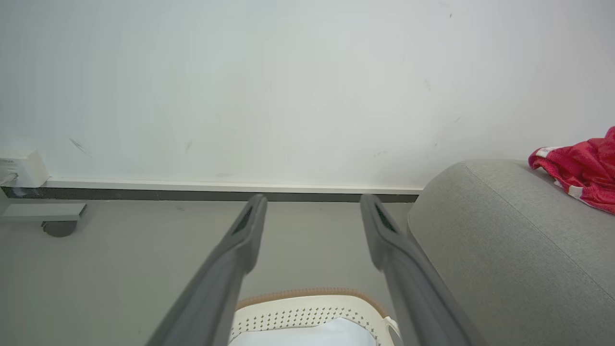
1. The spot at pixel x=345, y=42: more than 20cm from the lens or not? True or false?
True
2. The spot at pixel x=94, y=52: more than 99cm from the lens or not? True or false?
False
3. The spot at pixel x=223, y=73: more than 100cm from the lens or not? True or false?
False
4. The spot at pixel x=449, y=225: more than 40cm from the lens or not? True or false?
True
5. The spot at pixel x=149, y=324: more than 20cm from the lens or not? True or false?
True
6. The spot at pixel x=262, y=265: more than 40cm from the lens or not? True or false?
True
